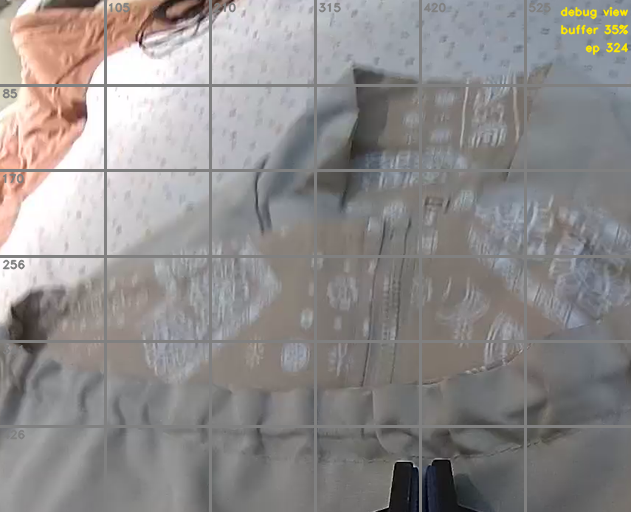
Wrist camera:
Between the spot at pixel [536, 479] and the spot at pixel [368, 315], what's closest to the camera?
The spot at pixel [536, 479]
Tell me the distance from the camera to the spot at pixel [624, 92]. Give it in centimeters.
20.2 cm
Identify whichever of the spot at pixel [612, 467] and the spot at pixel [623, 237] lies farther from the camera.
The spot at pixel [623, 237]
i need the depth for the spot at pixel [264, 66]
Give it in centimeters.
44.6 cm
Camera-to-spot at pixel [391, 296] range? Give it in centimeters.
16.9 cm
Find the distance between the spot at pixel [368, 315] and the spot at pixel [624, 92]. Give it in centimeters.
19.3 cm
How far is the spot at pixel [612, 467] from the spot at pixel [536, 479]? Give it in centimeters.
2.4 cm
